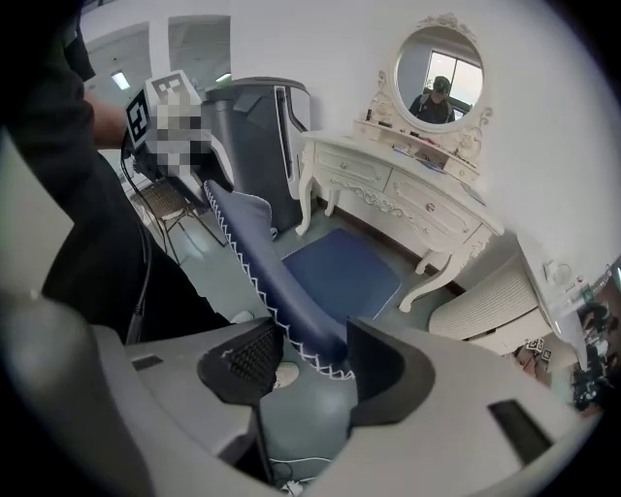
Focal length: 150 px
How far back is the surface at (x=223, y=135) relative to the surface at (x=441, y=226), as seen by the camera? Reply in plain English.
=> 3.5 inches, approximately.
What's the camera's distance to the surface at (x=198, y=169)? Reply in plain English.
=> 7.2 inches or so.
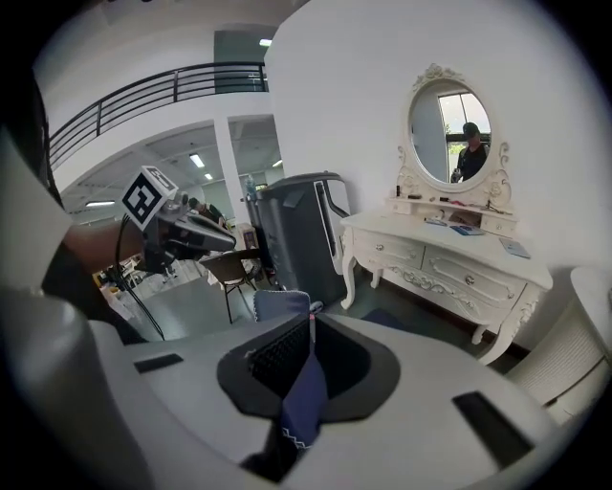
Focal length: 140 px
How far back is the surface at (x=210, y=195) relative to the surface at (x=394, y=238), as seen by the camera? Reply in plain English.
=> 152.4 inches, approximately.
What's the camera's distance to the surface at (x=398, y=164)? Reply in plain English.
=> 30.5 inches or so.
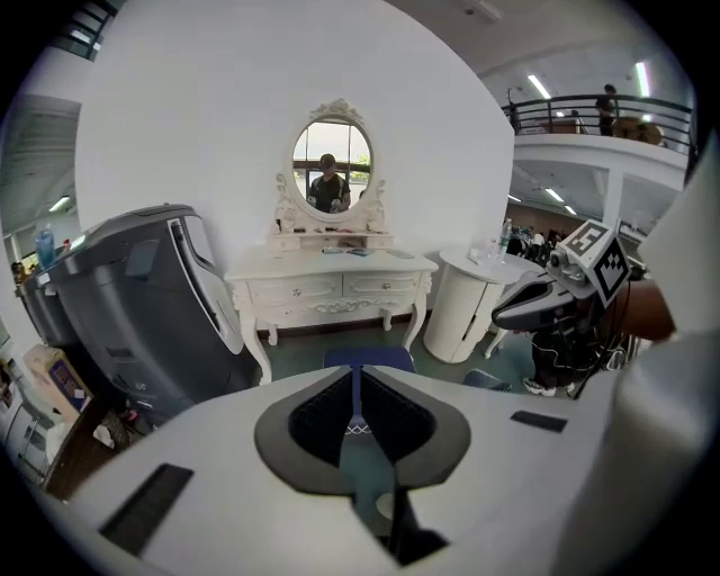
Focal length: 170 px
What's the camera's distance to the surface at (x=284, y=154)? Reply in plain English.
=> 28.8 inches or so.
